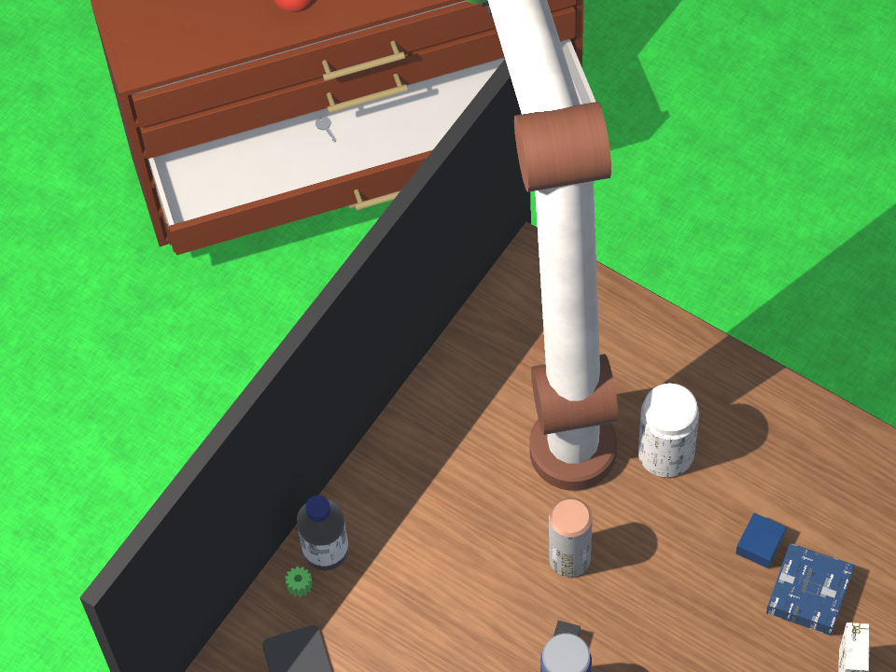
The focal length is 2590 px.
i need the depth for the can at 569,537
Report lengths in m.
Answer: Approx. 3.16 meters.
Please tell me the depth of the box at 855,648 as seen from the camera. Report lengths in m.
Answer: Approx. 3.11 meters.
I wonder if the bottle at 322,533 is further away from the camera than the surface at 614,165.
Answer: Nope.
distance the block at 761,540 and the can at 569,537
Report lengths in m.
Answer: Approx. 0.27 meters.
Which is nearer in depth, the block at 761,540 or the surface at 749,282?
Answer: The block at 761,540.
Find the distance between the surface at 553,274 and the camera. Report lengths in m.
Answer: Approx. 2.99 meters.
Tell me how far into the scene the surface at 546,41 sits, measured from the camera. Report lengths in m.
Answer: Approx. 2.92 meters.
